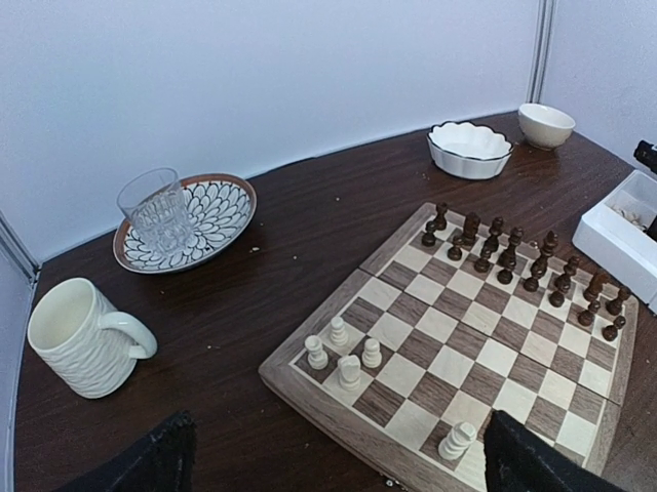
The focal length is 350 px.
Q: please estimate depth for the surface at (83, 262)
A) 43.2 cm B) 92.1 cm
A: A)
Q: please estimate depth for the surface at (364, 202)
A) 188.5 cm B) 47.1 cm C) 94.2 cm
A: B)
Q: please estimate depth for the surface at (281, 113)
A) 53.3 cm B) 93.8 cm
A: A)
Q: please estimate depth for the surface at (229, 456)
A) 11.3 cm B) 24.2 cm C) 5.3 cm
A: B)
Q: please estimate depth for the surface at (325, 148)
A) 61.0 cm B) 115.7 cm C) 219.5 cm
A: A)
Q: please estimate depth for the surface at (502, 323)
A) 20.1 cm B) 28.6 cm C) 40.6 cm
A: B)
